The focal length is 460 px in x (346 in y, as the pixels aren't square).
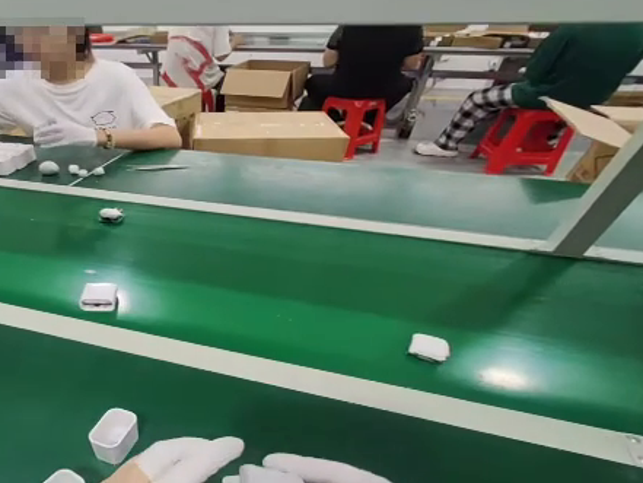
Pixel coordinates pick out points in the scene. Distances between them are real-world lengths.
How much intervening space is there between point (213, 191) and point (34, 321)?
559mm

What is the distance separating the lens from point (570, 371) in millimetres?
595

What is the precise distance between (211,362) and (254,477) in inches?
9.31

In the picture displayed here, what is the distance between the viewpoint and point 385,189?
1111 millimetres

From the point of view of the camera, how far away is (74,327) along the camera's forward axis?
1.602ft

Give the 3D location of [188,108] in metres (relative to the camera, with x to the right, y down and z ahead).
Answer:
(-0.481, -0.641, 1.693)

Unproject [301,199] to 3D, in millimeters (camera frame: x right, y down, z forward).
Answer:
(-48, -112, 986)

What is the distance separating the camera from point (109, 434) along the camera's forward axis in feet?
1.071

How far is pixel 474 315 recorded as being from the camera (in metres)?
0.650

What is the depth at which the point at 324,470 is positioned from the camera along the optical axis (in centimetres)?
27.1

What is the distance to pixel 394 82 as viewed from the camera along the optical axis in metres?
3.128

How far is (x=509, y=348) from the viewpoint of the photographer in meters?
0.607

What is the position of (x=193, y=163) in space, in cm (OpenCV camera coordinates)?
(-29.5, -24.3, 107.0)

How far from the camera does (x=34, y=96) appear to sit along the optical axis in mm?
1108
